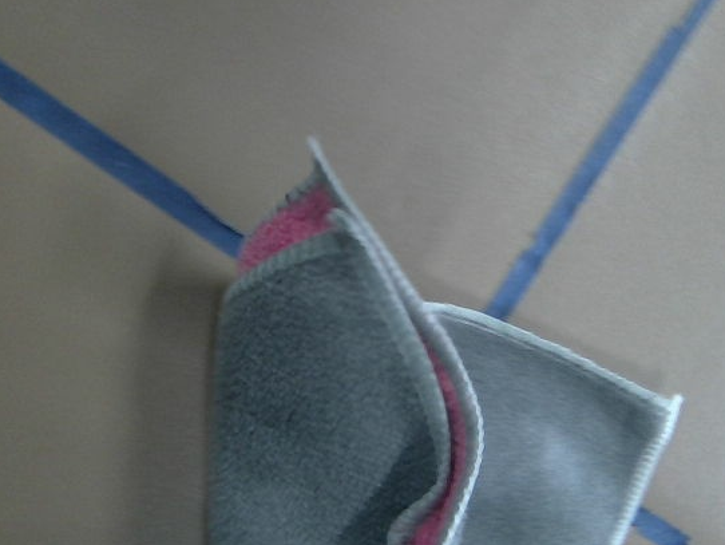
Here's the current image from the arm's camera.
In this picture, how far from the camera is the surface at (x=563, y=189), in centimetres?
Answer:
24.0 cm
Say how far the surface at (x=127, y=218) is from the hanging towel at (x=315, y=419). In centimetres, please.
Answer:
9.0 cm
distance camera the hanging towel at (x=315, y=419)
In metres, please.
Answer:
0.197 m
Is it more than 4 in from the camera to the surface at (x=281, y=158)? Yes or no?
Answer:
yes
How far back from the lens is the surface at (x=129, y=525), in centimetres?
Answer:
21.0 cm
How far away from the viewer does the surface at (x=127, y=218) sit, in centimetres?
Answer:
20.6 cm
